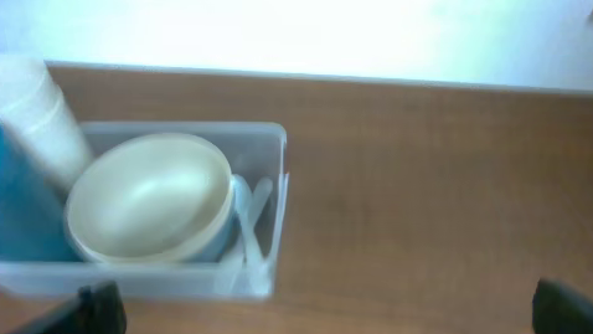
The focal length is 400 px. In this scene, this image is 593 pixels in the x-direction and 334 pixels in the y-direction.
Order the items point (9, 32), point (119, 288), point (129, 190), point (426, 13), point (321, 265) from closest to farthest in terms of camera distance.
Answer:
1. point (119, 288)
2. point (321, 265)
3. point (129, 190)
4. point (426, 13)
5. point (9, 32)

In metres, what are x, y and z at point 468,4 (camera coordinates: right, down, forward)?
(0.252, -0.238, 0.569)

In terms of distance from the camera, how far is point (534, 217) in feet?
1.617

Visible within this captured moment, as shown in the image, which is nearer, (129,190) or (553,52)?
(129,190)

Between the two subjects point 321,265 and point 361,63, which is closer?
point 321,265

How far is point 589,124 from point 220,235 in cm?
58.2

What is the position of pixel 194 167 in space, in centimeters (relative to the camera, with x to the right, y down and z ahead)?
(-12.3, 0.0, 49.3)

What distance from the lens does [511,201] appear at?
511 millimetres

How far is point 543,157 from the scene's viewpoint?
22.14 inches

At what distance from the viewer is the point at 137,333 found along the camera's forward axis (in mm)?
428

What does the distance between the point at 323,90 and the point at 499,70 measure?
294 millimetres

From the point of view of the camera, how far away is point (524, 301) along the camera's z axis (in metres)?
0.427

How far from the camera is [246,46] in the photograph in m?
0.679

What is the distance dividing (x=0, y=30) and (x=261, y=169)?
556 mm

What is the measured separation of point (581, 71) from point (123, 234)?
0.718 meters

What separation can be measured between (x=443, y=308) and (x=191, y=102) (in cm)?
48.4

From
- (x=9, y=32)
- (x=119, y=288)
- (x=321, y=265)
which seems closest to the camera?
(x=119, y=288)

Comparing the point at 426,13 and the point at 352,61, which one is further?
the point at 352,61

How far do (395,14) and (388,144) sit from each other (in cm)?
20.0

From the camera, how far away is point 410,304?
43.2 cm

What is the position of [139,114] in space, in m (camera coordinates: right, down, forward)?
(-0.249, -0.083, 0.651)

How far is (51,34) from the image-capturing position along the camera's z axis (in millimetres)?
708

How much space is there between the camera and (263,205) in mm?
522
